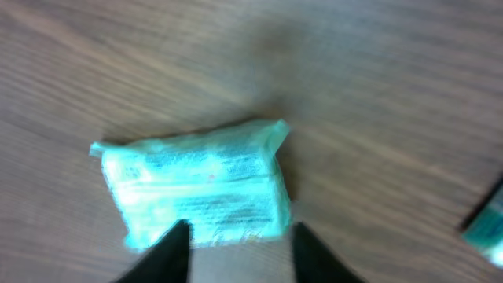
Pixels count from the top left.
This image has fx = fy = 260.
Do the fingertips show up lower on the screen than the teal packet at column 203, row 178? Yes.
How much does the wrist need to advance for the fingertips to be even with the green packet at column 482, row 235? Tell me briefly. 55 millimeters from the fingertips.
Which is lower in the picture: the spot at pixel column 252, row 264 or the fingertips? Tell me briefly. The spot at pixel column 252, row 264 is lower in the picture.
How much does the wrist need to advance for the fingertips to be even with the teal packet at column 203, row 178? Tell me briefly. 48 millimeters from the fingertips.
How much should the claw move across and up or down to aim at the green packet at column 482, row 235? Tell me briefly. Shift 154 millimeters right and 55 millimeters down.
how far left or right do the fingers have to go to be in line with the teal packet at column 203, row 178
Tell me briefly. Close to 26 millimeters left.
